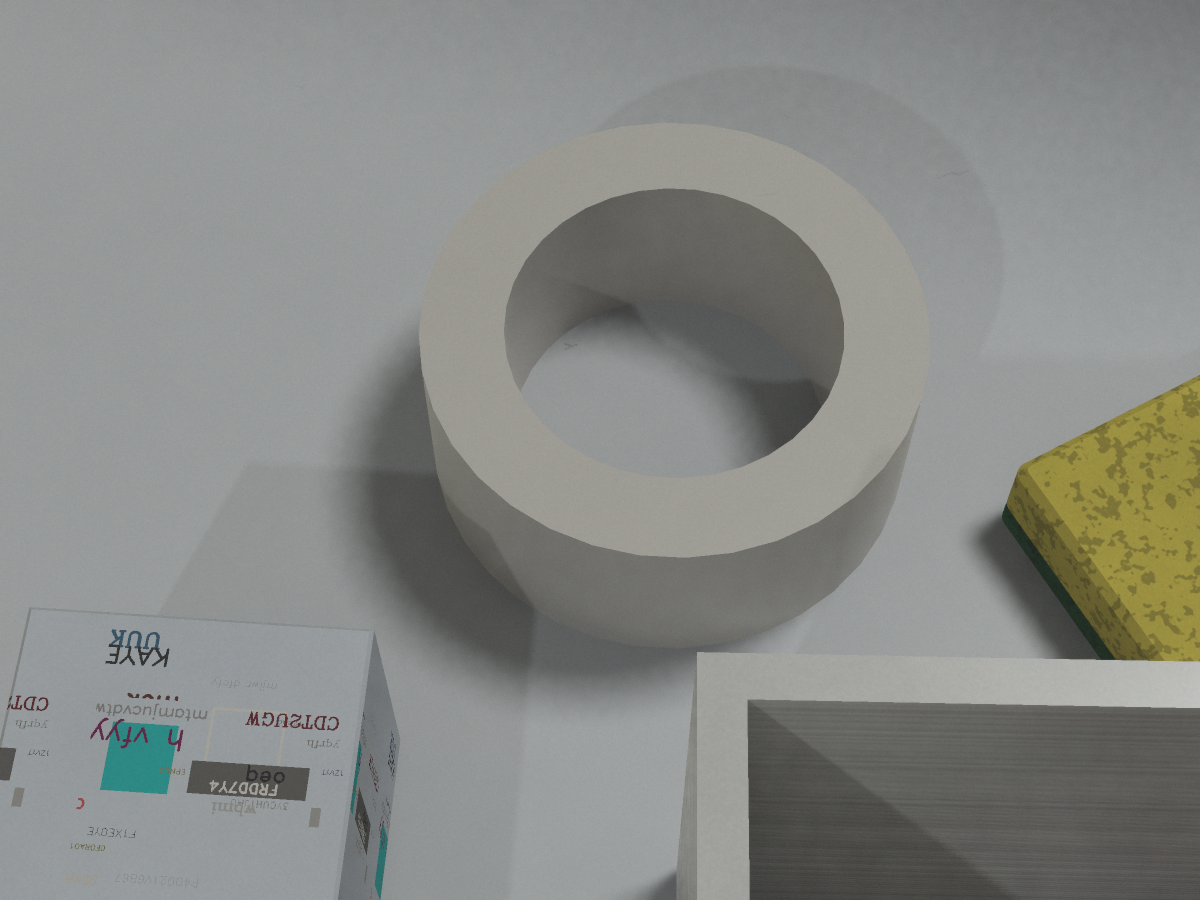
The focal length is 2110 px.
Where along the depth axis is the point at [435, 122], counting from the camera?
(A) 30.5 cm (B) 55.9 cm
-> B
what depth is the point at [528, 414] at
(A) 27.5 cm (B) 46.1 cm (C) 16.4 cm (D) 77.4 cm
-> B
Quick one: depth of the point at [655, 60]?
(A) 56.9 cm (B) 82.5 cm
-> A
What distance separates the point at [1011, 847] from the camera?
(A) 16.2 cm (B) 26.0 cm (C) 41.7 cm
-> C
Answer this for the image: the point at [1075, 491] closer to the camera than the point at [871, 755]?
(A) Yes (B) No
-> B
Distance of the point at [1075, 491] relative to the point at [871, 755]?
(A) 6.5 cm (B) 25.4 cm (C) 12.8 cm
-> C
Could you work out the distance between the point at [272, 823] and the point at [435, 122]?
(A) 34.6 cm (B) 22.4 cm (C) 53.6 cm (D) 83.0 cm
-> B
